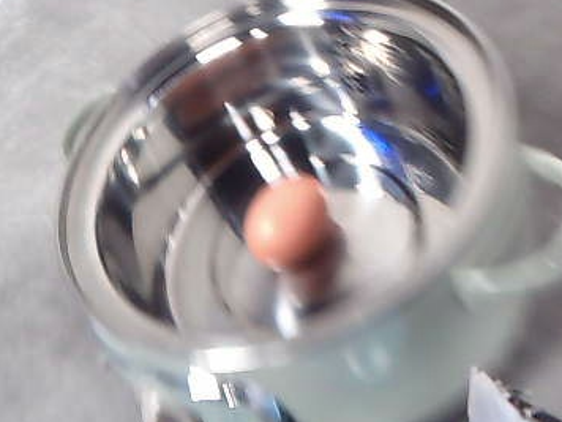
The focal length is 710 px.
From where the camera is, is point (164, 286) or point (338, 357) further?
point (164, 286)

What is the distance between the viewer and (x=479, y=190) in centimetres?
29.9

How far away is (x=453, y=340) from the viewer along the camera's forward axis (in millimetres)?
319

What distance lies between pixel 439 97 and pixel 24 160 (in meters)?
0.413

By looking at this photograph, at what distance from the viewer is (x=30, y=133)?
2.179 feet

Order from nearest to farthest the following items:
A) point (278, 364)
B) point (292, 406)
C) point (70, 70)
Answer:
1. point (278, 364)
2. point (292, 406)
3. point (70, 70)

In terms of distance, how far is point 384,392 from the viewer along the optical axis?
1.042ft

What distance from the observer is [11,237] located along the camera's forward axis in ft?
1.928

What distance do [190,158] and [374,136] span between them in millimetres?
112

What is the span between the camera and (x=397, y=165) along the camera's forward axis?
0.436 metres

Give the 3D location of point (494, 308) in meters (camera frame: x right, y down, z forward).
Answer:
(0.098, 0.045, 0.331)

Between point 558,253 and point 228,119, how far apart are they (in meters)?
0.218

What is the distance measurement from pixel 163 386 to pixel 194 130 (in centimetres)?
17.1

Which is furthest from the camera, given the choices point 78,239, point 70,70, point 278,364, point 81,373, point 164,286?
point 70,70

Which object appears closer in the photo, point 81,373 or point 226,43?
point 226,43

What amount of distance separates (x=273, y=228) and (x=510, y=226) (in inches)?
5.13

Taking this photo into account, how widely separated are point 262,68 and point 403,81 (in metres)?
0.085

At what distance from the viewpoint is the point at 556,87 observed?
0.492m

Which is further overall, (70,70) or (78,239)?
(70,70)

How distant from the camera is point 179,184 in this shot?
1.423 ft

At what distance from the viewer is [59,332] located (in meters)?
0.510

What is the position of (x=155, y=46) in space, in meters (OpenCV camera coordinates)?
(-0.119, -0.154, 0.678)

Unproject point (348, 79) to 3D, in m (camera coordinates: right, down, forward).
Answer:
(0.038, -0.075, 0.419)
